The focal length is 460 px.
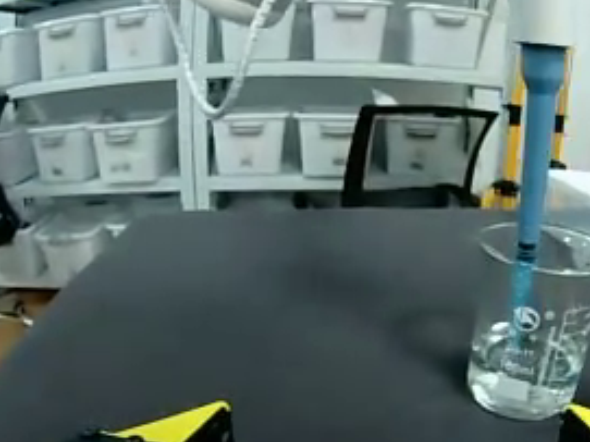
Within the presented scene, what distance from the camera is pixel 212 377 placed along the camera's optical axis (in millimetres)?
234

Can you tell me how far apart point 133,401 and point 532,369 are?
193 millimetres

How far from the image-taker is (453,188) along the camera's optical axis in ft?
5.041

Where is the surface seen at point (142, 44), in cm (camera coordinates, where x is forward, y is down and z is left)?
(157.2, -65.0, 59.5)

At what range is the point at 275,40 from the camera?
155.6cm

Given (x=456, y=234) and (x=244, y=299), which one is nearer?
(x=244, y=299)

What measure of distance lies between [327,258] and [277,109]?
4.804ft

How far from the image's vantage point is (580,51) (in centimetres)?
189.3

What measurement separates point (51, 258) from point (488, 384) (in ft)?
6.489

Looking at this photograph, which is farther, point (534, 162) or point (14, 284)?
point (14, 284)

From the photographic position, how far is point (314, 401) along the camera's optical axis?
21.1 centimetres

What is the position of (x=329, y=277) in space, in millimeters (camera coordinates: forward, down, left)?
(350, 43, -26)

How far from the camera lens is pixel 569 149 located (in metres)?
2.038

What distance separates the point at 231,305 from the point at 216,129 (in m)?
1.403

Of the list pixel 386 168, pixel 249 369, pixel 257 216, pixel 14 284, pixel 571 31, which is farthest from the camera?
pixel 14 284

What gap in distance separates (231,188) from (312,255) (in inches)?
52.98

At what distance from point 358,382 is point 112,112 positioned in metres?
2.012

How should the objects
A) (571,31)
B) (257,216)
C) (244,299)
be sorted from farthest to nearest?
(257,216) > (244,299) > (571,31)

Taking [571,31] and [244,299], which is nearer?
[571,31]

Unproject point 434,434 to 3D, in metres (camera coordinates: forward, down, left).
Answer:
(0.182, 0.095, -0.059)

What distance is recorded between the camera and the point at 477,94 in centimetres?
185.7

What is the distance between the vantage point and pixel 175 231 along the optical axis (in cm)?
46.4

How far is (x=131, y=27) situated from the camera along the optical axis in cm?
154.3
